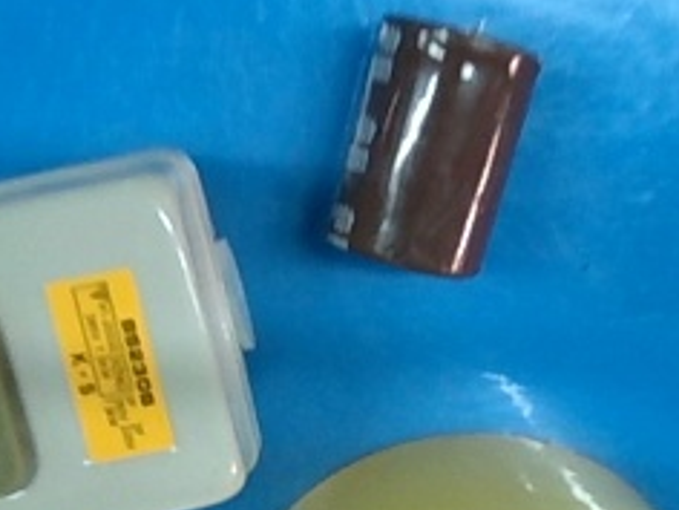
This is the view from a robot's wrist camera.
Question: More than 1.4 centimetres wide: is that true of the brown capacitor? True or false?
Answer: True.

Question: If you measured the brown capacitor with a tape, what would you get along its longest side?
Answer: About 4.3 centimetres.

